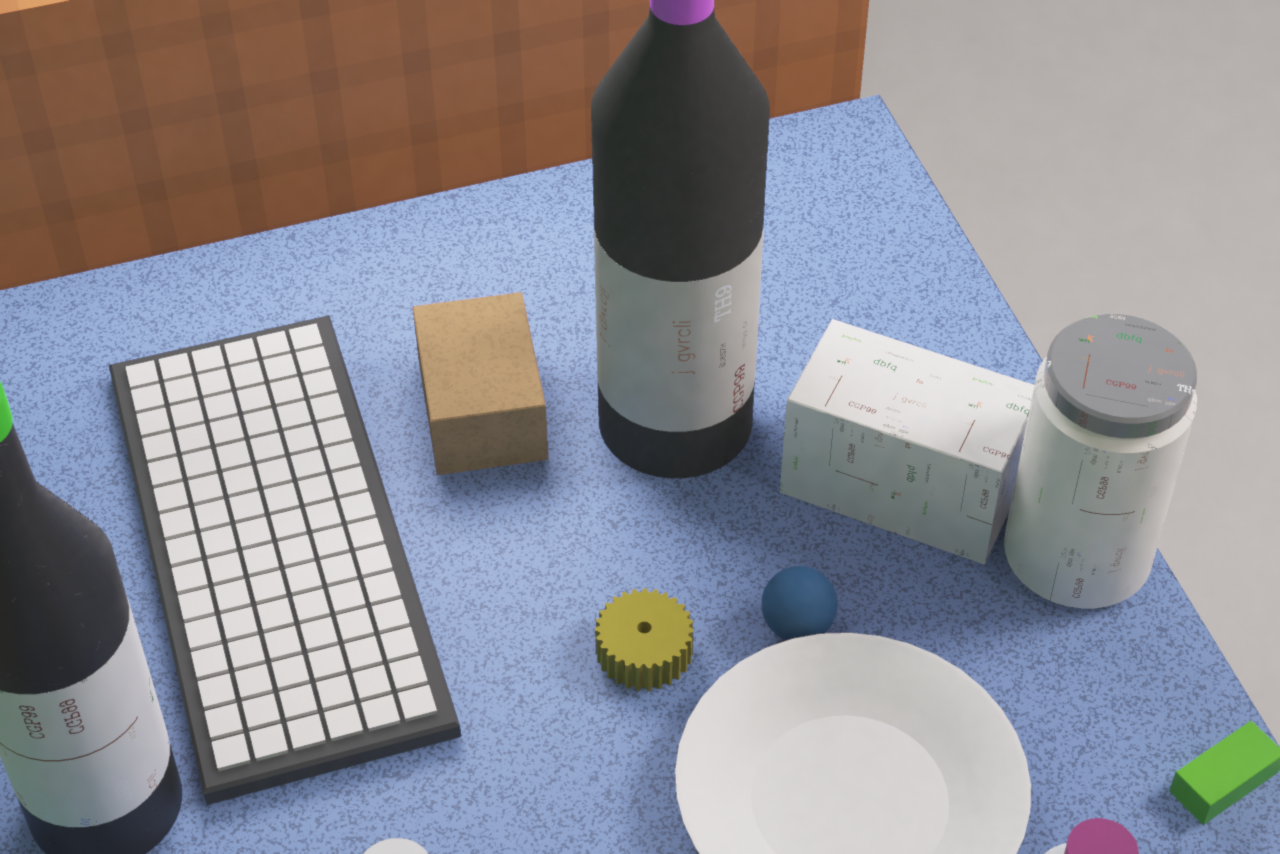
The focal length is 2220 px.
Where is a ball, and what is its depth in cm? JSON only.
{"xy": [799, 603], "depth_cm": 113.2}
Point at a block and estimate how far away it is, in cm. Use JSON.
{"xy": [1226, 772], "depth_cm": 108.6}
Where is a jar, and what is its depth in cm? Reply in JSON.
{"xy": [1100, 459], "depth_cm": 107.8}
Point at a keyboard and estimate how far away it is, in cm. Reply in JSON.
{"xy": [278, 561], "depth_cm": 117.8}
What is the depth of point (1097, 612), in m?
1.173
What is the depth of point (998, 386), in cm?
117.4
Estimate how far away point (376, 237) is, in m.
1.361
